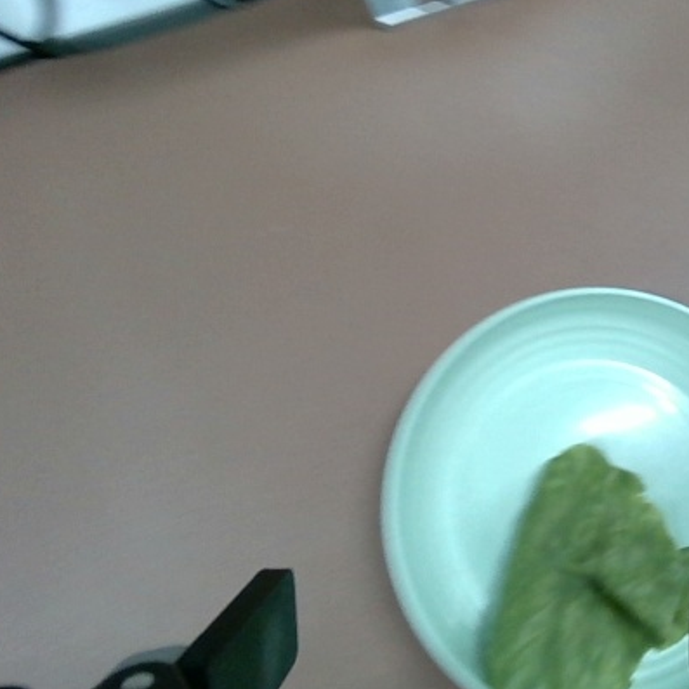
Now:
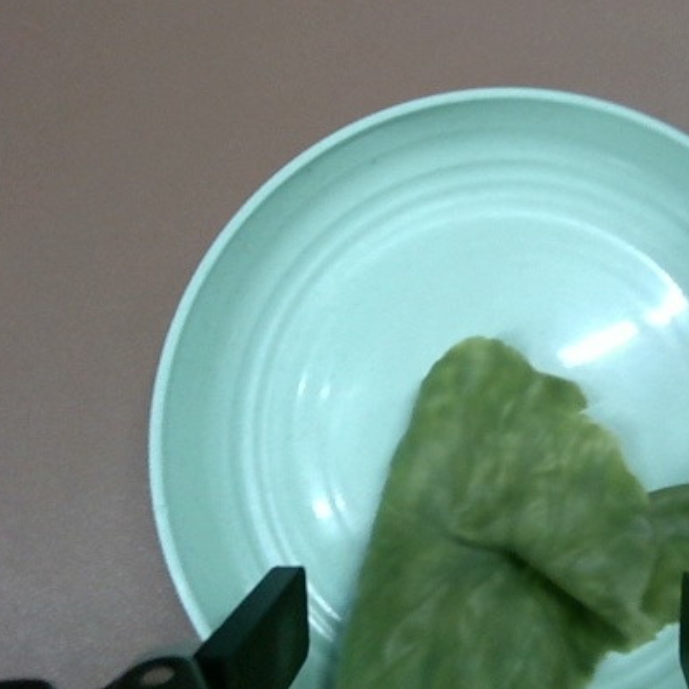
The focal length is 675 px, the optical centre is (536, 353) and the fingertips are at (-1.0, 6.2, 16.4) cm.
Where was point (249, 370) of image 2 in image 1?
[440, 454]
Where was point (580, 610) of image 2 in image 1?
[635, 619]
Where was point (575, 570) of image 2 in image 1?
[633, 594]
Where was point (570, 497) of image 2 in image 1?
[632, 548]
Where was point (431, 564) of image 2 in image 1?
[548, 584]
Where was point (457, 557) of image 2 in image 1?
[563, 581]
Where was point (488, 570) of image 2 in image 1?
[581, 590]
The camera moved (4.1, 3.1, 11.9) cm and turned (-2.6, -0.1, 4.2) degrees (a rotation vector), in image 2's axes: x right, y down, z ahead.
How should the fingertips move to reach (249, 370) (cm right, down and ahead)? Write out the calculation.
Match in image 1: (440, 454)
Lens distortion: small
Corrected for the turn = (440, 454) rotated by (2.6, 0.1, -4.2) degrees = (448, 430)
Shift in x = 448 − 249 = 199 px
Pixels from centre = 448 − 536 = -88 px
Depth = (focal length × move right − pixels from centre × move ahead) / shift = (675 × 4.1 − (-88) × 11.9) / 199 = (2767.5 − (-1047.2)) / 199 = 3814.7 / 199 = 19.2 cm
Right of the camera = (x − centre x) × depth / focal length = (249 − 536) × 19.2 / 675 = -8.2 cm
Down from the camera = (y − centre y) × depth / focal length = (370 − 353) × 19.2 / 675 = 0.5 cm
Offset = (right, down, depth) − fingertips = (-8.2, 0.5, 19.2) − (-1.0, 6.2, 16.4) = (-7.2, -5.7, 2.8) cm
Is that point where the fingertips would close? no
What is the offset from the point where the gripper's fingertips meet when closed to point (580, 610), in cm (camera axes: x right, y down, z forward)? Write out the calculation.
Match in image 1: (635, 619)
Lens distortion: small
Corrected for the turn = (635, 619) rotated by (2.6, 0.1, -4.2) degrees = (652, 576)
Shift in x = 652 − 580 = 72 px
Pixels from centre = 652 − 536 = 116 px
Depth = (focal length × move right − pixels from centre × move ahead) / shift = (675 × 4.1 − 116 × 11.9) / 72 = (2767.5 − 1380.4) / 72 = 1387.1 / 72 = 19.3 cm
Right of the camera = (x − centre x) × depth / focal length = (580 − 536) × 19.3 / 675 = 1.3 cm
Down from the camera = (y − centre y) × depth / focal length = (610 − 353) × 19.3 / 675 = 7.3 cm
Offset = (right, down, depth) − fingertips = (1.3, 7.3, 19.3) − (-1.0, 6.2, 16.4) = (2.3, 1.1, 2.9) cm
Is that point where the fingertips would close? no
